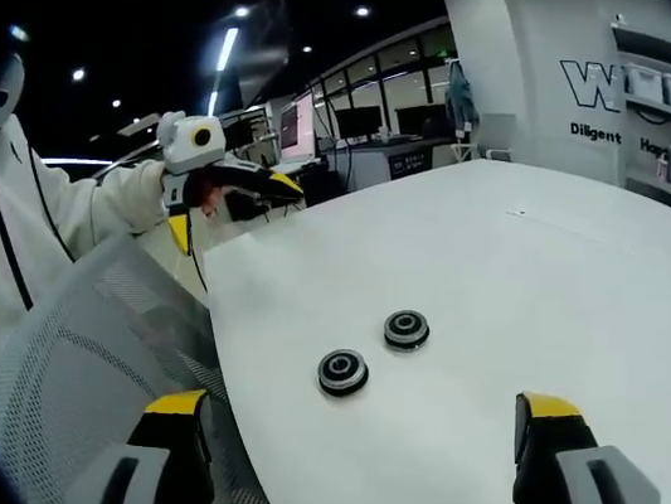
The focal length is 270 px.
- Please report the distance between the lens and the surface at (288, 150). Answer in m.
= 0.966
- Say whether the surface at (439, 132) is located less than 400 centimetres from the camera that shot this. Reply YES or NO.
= YES
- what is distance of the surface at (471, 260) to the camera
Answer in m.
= 0.344
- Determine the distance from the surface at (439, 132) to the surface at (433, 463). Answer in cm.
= 271.5
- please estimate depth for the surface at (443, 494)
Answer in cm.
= 10.7
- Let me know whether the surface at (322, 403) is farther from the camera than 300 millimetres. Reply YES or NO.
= NO
